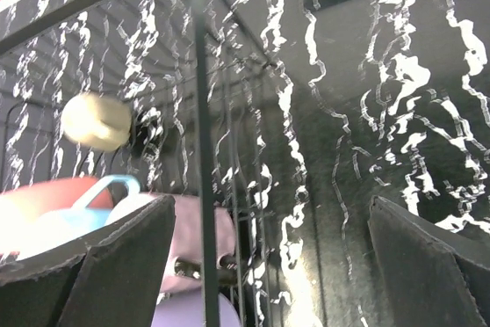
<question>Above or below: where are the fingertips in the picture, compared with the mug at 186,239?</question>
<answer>In the picture, the fingertips are above the mug at 186,239.</answer>
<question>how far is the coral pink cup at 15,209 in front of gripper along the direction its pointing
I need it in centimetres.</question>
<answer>8.8 centimetres along the approach axis.</answer>
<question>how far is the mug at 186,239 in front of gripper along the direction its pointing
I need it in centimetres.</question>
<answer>4.9 centimetres along the approach axis.</answer>
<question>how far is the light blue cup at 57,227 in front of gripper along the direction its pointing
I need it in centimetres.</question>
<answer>6.2 centimetres along the approach axis.</answer>
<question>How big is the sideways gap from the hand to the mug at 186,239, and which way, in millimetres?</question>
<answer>From here, 68 millimetres left.</answer>
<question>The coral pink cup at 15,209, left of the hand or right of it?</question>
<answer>Left, judging by the image.</answer>
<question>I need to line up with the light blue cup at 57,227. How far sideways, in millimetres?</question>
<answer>181 millimetres left, approximately.</answer>
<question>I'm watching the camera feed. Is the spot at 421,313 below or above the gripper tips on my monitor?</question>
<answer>The spot at 421,313 appears below the gripper tips in the picture.</answer>
